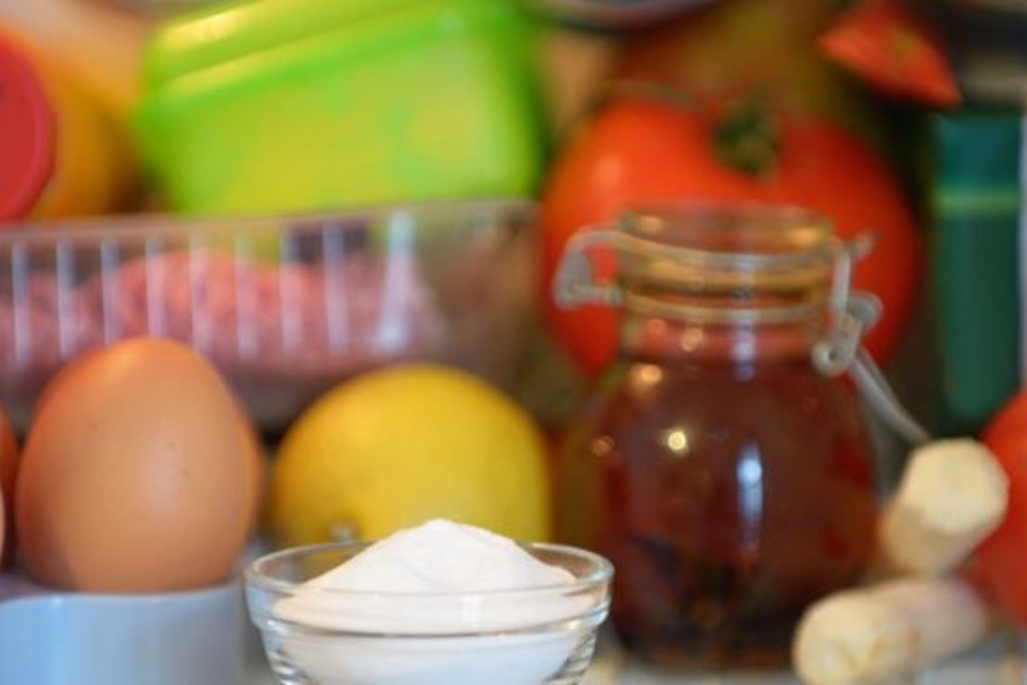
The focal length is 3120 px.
What's the depth to the lemon at 410,459?
A) 121 cm B) 64 cm
B

Please work out how wide the red tomato at 700,174 is.
A) 8 cm B) 5 cm
A

For my lab report, what is the width of the glass jar?
A) 1 cm B) 3 cm C) 2 cm D) 6 cm
D

camera to the egg at 135,474 distance pls
A) 33 cm B) 105 cm C) 59 cm
C

need distance the egg at 135,474 to the glass bowl at 429,663
A) 8 cm B) 2 cm C) 1 cm D) 4 cm
A

How wide is the egg at 135,474, so I know how far to open the claw?
A) 5 cm B) 22 cm C) 10 cm
A

